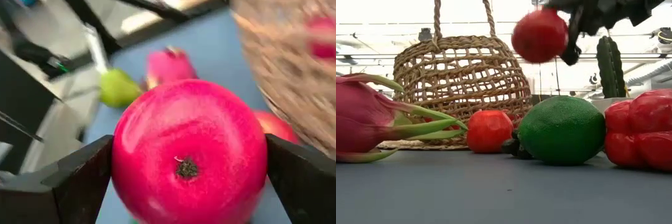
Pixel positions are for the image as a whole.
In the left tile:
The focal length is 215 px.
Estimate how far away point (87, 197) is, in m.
0.077
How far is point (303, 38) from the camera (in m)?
0.133
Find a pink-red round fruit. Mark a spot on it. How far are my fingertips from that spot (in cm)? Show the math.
Where the fingertips would meet: pixel (186, 142), depth ≈ 10.9 cm
Pink-red round fruit: pixel (189, 150), depth ≈ 8.3 cm
Forward = object depth − fingertip depth = 8.3 − 10.9 = -2.6 cm
Right of the fingertips ≈ -0.2 cm
Down from the fingertips ≈ -0.1 cm
Distance = √(forward² + right² + down²) = √((-2.6)² + (-0.2)² + (-0.1)²) = 2.6 cm
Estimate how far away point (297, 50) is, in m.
0.143
